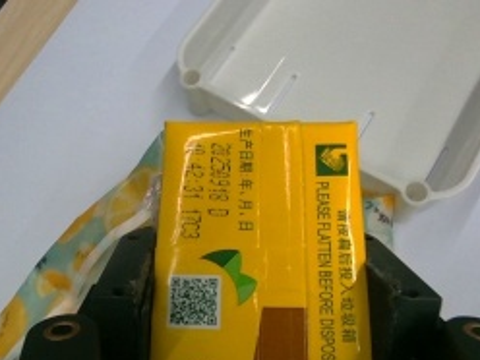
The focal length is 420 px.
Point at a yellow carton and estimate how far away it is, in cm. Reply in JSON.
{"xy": [285, 281], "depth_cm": 8.3}
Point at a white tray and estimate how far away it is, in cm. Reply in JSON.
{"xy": [419, 68], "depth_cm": 30.5}
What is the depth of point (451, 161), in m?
0.27
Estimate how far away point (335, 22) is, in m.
0.32
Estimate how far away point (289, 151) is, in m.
0.09
